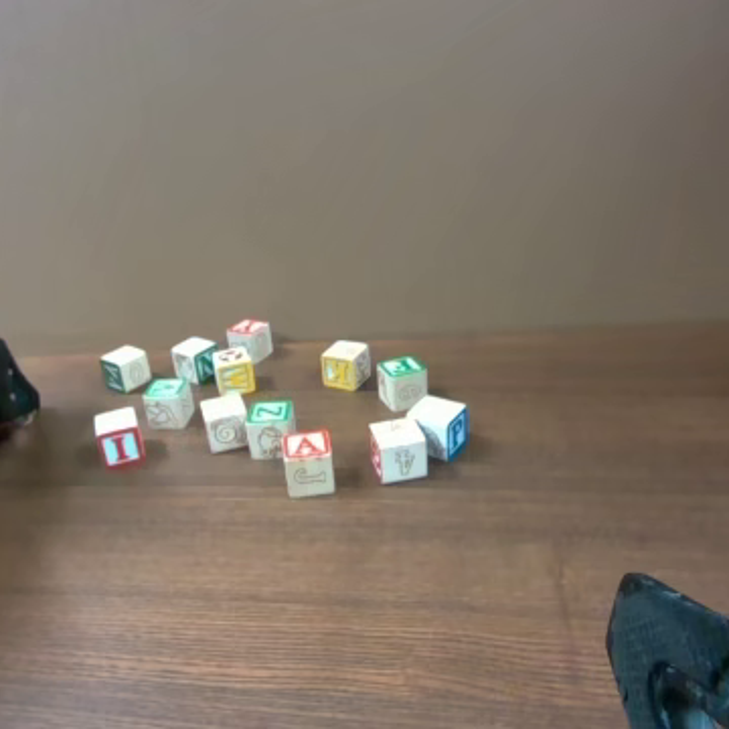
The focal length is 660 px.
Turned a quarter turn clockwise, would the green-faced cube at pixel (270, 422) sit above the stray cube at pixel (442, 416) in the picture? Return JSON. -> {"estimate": "yes"}
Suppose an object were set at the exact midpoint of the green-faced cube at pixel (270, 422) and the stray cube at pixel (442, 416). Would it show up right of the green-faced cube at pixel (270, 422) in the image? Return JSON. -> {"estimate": "yes"}
